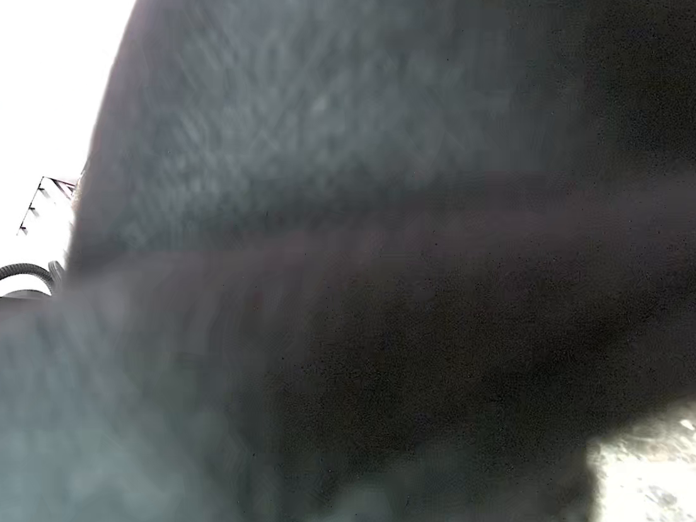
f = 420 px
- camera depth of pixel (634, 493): 24.1 cm
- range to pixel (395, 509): 5.6 cm
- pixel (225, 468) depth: 5.1 cm
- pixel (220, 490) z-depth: 5.0 cm
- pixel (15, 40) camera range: 44.1 cm
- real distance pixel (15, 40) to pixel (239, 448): 60.3 cm
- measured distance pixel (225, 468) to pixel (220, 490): 0.2 cm
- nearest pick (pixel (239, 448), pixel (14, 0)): pixel (239, 448)
